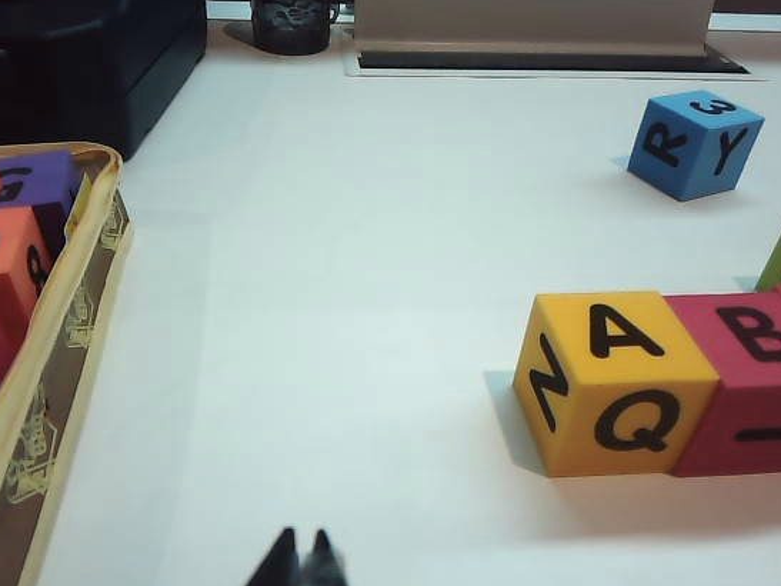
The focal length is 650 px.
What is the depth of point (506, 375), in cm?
29.0
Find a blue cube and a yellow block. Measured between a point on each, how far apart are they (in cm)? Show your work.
Blue cube: pixel (694, 139), depth ≈ 40.0 cm
Yellow block: pixel (616, 382), depth ≈ 21.9 cm
Difference across the image ≈ 17.2 cm
Depth difference = 40.0 - 21.9 = 18.1 cm
Distance = √(difference across the image² + depth difference²) = √(17.2² + 18.1²) = 25.0 cm
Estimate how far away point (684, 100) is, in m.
0.423
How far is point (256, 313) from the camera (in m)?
0.317
